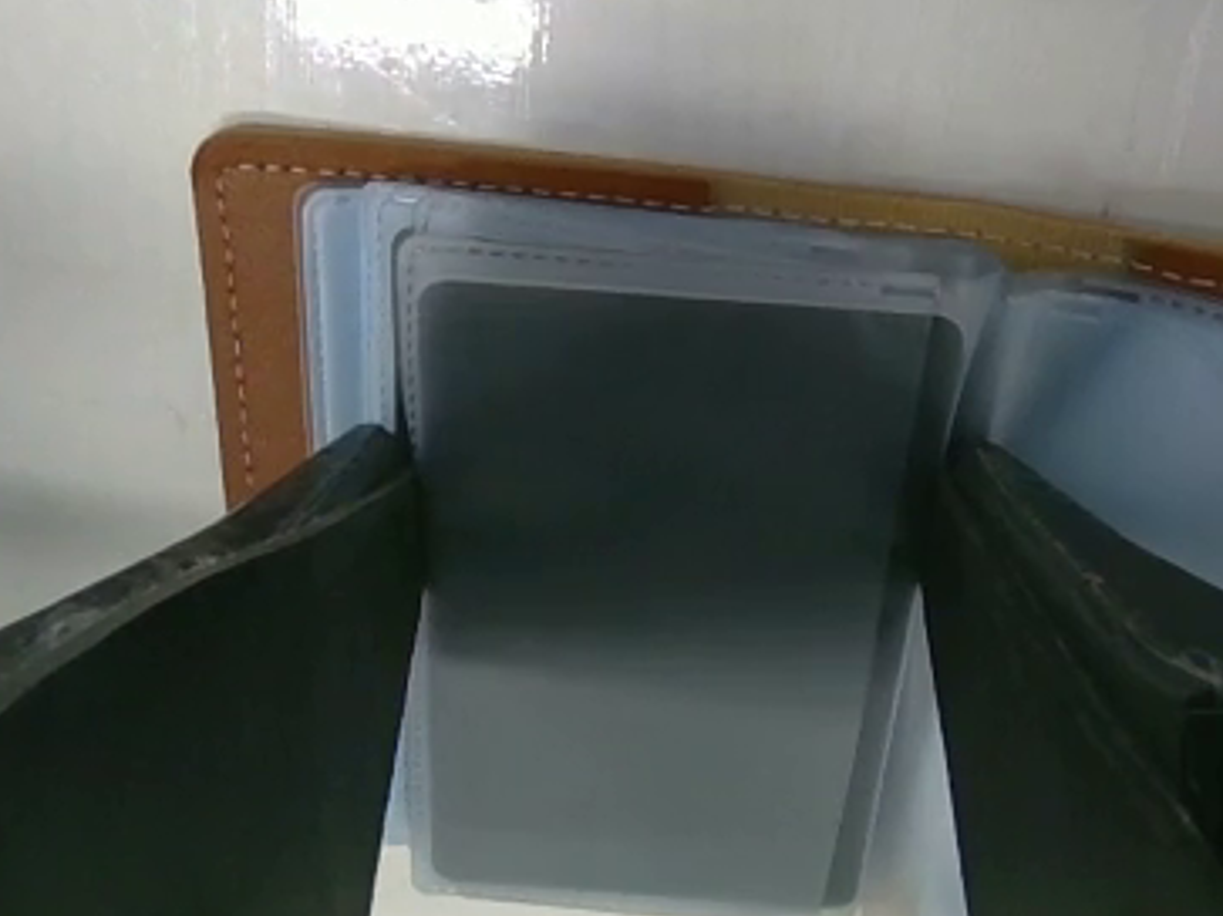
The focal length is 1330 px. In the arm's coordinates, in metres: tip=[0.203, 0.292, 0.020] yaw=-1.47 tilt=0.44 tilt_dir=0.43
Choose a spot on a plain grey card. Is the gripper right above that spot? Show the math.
Plain grey card: at (662, 479)
Spot straight below the gripper: (673, 468)
Gap right in the picture ≈ -0.001 m
Gap up in the picture ≈ 0.004 m
Picture right, in the arm's axes = (cos(yaw), sin(yaw)) = (cos(-1.47), sin(-1.47)) = (0.101, -0.995)
Picture up, in the arm's axes = (-sin(yaw), cos(yaw)) = (0.995, 0.101)
Move = gap right × picture right + gap up × picture up = -0.001 × (0.101, -0.995) + 0.004 × (0.995, 0.101) = (0.004, 0.001) m
New position = tip + move = (0.203, 0.292) + (0.004, 0.001) = (0.207, 0.293) m
Distance to move = √(0.004² + 0.001²) = 0.004 m
Lined up (within 0.02 m)? 0.004 < 0.02, so yes
